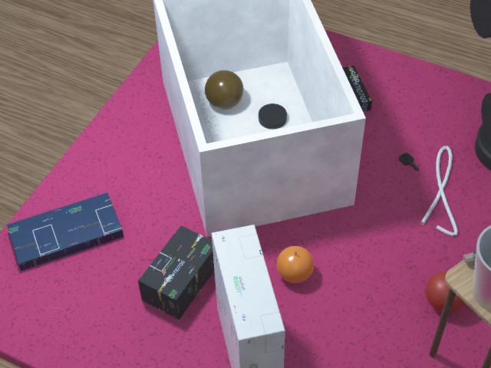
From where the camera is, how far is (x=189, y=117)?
1361mm

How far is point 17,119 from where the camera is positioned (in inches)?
108.73

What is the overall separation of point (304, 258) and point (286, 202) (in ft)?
0.383

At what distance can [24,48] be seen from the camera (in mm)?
2961

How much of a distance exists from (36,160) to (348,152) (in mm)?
1479

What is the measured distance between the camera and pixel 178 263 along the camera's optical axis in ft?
4.535

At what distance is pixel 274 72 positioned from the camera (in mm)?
1723

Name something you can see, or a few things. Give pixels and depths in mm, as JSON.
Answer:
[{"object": "box", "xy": [247, 300], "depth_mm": 1166}]

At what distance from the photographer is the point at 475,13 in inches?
65.64

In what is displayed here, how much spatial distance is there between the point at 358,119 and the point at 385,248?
243mm

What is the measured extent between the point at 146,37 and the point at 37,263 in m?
1.659

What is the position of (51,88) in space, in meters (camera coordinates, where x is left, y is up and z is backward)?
(0.625, 0.307, -2.843)

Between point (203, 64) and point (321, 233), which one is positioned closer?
point (321, 233)

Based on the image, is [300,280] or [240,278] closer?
[240,278]

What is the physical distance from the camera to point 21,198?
256.7cm

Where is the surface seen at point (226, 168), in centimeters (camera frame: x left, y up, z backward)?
(2.9, 2.4, -135.9)

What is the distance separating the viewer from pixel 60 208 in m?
1.501

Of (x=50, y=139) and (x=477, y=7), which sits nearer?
(x=477, y=7)
